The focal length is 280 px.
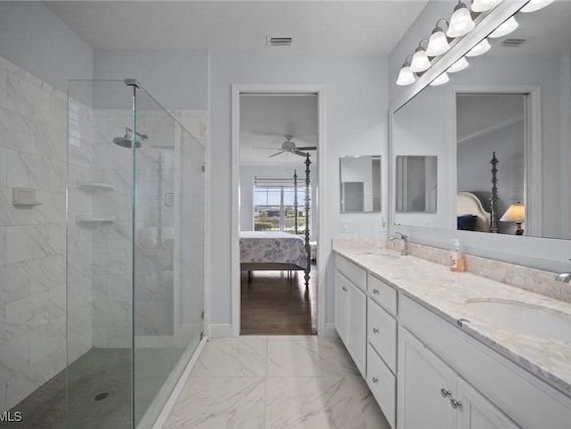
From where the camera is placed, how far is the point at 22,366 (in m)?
1.62

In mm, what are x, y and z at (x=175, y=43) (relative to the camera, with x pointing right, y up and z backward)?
(-960, 1478, -2404)

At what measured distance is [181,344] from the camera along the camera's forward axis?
6.35ft

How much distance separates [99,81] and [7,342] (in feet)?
5.08

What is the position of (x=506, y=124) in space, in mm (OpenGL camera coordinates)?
(1033, 425, -1371)

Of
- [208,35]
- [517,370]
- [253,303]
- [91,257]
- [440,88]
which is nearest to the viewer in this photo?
[517,370]

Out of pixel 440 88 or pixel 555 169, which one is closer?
pixel 555 169

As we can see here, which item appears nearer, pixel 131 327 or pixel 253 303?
pixel 131 327

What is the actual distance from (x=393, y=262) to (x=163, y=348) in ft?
5.05

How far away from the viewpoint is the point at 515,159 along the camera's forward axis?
133cm

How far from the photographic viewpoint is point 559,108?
1.14 metres

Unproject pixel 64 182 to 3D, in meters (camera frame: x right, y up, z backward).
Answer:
(-1.57, 0.23, -1.94)

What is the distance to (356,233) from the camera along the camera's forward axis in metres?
2.65

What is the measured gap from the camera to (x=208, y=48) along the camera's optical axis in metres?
2.48

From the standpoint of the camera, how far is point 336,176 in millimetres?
2612

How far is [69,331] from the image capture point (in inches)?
60.0

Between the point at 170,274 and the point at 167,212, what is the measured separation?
401 millimetres

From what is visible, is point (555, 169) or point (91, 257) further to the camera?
point (91, 257)

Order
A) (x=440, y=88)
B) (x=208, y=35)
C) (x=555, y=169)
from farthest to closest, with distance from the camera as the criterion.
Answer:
(x=208, y=35) > (x=440, y=88) > (x=555, y=169)

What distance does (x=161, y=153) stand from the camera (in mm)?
1596

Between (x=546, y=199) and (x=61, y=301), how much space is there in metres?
2.79

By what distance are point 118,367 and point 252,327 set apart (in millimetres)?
1539

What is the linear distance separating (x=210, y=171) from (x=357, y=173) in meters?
1.35
